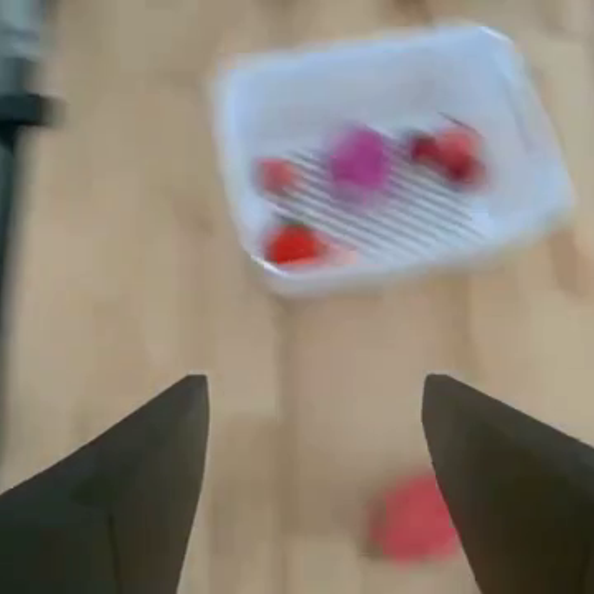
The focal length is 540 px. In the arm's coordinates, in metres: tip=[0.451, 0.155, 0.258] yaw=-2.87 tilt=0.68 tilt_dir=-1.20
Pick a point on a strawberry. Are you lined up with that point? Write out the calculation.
Strawberry: pixel (297, 246)
Where the gripper would land if lowered straight down: (320, 449)
Error right in the picture ≈ -0.013 m
Error up in the picture ≈ 0.135 m
Picture right, in the arm's axes = (cos(yaw), sin(yaw)) = (cos(-2.87), sin(-2.87)) = (-0.963, -0.268)
Picture up, in the arm's axes = (-sin(yaw), cos(yaw)) = (0.268, -0.963)
Move = error right · picture right + error up · picture up = -0.013 · (-0.963, -0.268) + 0.135 · (0.268, -0.963) = (0.049, -0.127) m
Goal = tip + move = (0.451, 0.155) + (0.049, -0.127) = (0.500, 0.028) m
Distance to move = √(0.049² + (-0.127)²) = 0.136 m
Lined up (within 0.02 m)? 0.136 ≥ 0.02, so no
